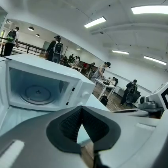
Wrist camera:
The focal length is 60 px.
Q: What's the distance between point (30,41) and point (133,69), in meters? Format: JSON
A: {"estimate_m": 7.58}
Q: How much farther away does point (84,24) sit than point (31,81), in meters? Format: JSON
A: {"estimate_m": 2.25}
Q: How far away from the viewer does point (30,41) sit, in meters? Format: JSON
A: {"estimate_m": 2.61}
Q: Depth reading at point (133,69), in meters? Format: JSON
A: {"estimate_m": 3.72}
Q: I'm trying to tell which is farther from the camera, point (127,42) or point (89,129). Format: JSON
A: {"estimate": "point (127,42)"}
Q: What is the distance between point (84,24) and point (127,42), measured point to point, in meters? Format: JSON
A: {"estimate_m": 2.79}
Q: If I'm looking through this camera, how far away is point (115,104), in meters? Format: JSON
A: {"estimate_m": 2.79}
